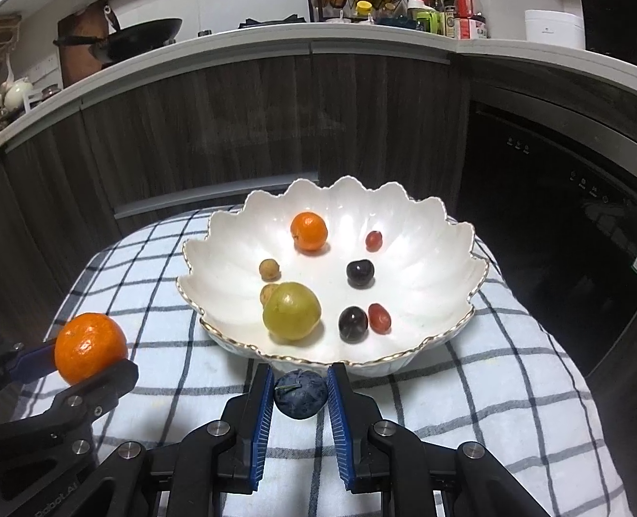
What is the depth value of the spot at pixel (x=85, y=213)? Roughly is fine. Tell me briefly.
27 in.
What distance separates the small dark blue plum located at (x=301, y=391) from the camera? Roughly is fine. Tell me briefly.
Depth: 4 in.
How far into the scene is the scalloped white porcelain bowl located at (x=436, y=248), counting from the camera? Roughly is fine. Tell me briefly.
About 12 in.
